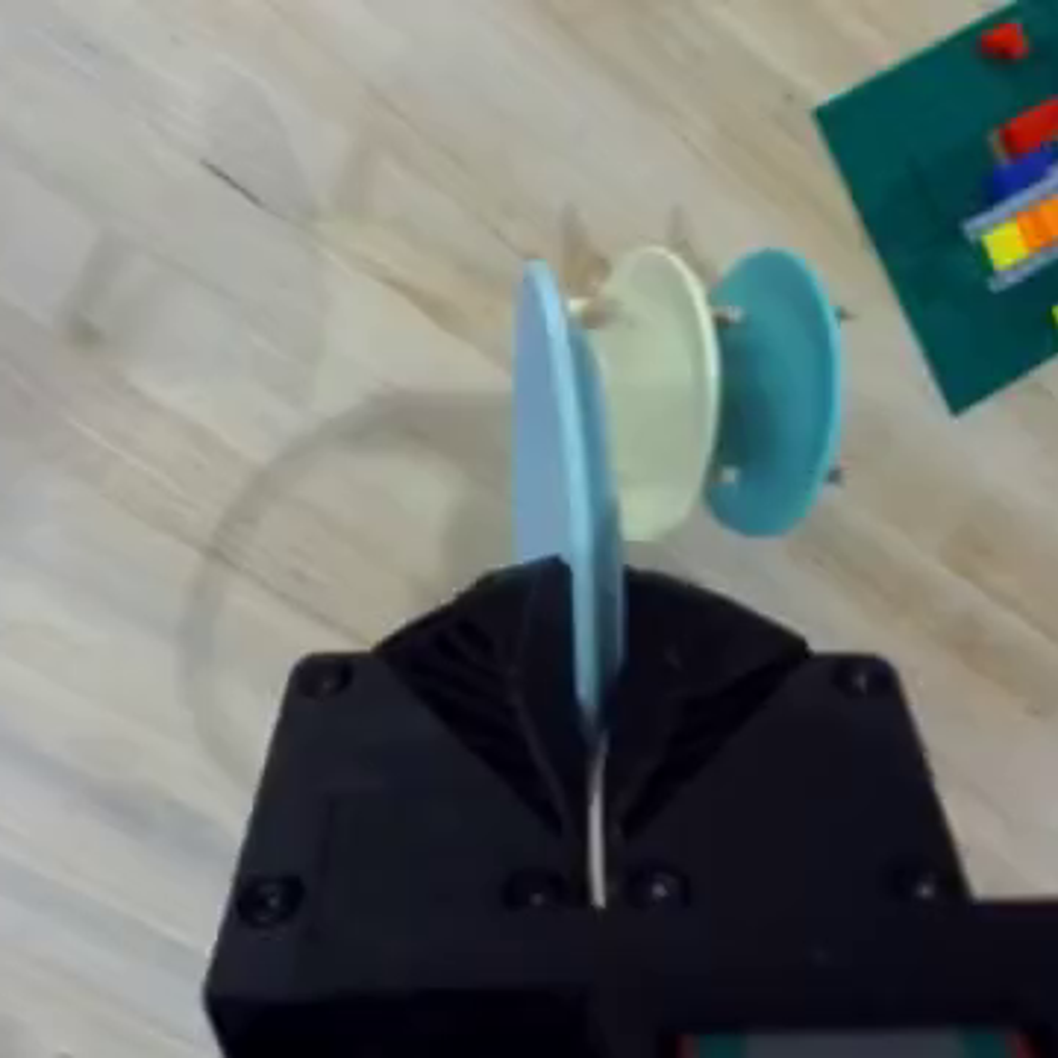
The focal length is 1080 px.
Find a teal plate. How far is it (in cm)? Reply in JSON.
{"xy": [786, 383], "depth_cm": 40.8}
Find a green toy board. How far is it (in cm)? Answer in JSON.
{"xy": [924, 168], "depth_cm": 50.4}
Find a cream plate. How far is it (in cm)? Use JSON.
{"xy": [656, 436], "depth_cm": 40.7}
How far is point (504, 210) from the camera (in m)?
0.465
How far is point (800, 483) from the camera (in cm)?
39.5
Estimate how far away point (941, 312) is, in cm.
51.4
